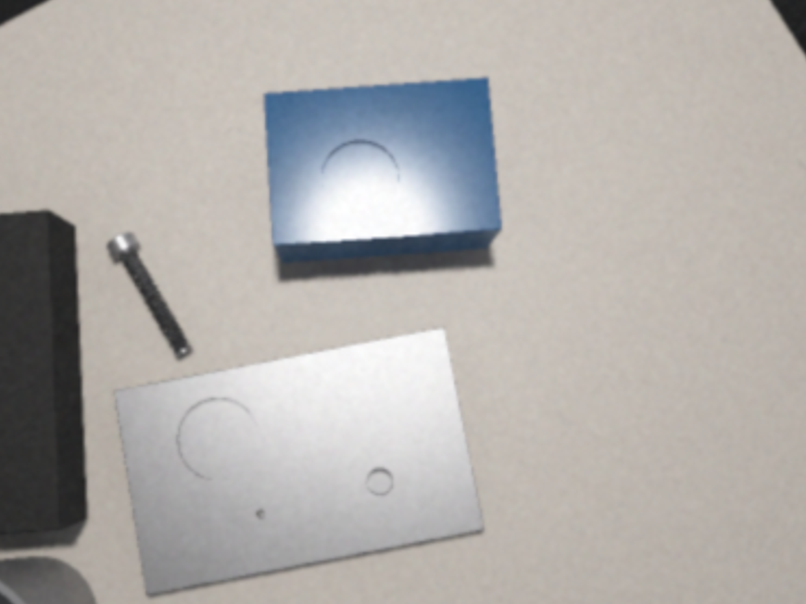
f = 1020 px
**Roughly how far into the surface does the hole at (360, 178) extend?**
3mm

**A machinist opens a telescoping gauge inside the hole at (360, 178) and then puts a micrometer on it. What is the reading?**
36mm

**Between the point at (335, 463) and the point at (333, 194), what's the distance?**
131mm

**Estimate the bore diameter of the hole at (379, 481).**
13mm

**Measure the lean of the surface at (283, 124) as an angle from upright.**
90°

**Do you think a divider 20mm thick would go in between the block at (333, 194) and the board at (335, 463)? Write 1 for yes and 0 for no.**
1

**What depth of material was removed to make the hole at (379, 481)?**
8mm

